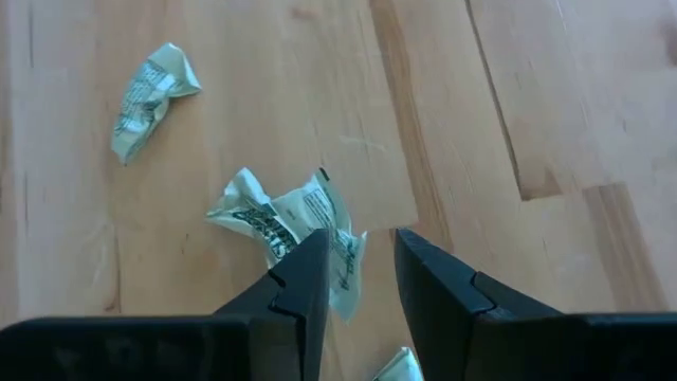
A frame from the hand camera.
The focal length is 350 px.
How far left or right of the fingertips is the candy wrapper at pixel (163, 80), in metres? left by 0.087m
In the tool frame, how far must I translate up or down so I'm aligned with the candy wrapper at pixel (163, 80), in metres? up by 0.047m
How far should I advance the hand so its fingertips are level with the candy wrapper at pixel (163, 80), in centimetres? 6.3cm
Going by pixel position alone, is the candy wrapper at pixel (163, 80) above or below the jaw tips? above
